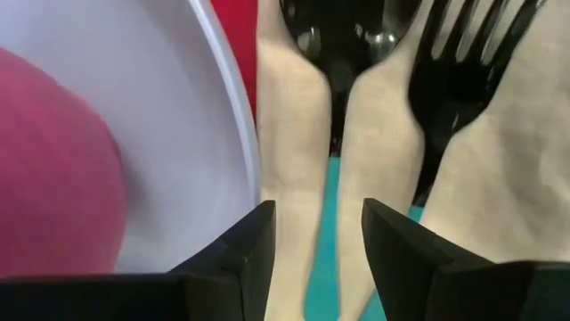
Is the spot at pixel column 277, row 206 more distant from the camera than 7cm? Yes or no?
Yes.

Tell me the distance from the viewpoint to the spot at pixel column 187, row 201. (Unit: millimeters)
150

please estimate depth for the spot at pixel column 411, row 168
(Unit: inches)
4.0

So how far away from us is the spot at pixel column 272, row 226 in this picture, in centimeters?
9.1

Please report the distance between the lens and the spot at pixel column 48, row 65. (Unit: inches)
5.1

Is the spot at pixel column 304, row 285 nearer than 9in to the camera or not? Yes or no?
Yes.

